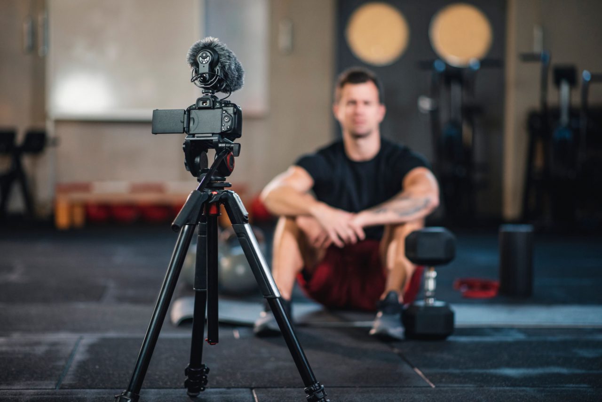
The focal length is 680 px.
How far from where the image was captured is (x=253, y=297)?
3.25 meters

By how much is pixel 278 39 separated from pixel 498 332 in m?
5.19

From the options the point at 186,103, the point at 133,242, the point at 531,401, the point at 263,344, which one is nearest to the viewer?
the point at 531,401

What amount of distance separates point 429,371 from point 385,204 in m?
0.74

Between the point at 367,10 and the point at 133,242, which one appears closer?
the point at 133,242

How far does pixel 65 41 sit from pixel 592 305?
5.67m

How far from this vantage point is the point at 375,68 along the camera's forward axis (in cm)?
722

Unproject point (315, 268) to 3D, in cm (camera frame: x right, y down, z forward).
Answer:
(6, 27, 270)

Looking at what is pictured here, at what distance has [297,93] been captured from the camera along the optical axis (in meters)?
7.22

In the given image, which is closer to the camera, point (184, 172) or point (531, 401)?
point (531, 401)

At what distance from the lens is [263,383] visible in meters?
1.89

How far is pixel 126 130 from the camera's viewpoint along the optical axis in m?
7.10

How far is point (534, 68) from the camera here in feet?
23.5

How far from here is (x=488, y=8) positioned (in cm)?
721

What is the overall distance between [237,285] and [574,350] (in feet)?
5.02

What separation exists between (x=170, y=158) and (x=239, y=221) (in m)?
5.77

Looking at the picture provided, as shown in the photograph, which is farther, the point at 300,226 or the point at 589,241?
the point at 589,241

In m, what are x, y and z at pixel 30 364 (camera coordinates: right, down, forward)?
(-0.81, 0.49, 2.05)

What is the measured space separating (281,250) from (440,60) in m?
4.41

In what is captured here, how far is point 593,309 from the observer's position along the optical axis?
2.97 meters

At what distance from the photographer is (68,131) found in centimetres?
704

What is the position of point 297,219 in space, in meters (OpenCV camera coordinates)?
(-0.01, 0.07, 2.62)

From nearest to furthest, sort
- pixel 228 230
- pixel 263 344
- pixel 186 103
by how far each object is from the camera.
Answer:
1. pixel 263 344
2. pixel 228 230
3. pixel 186 103
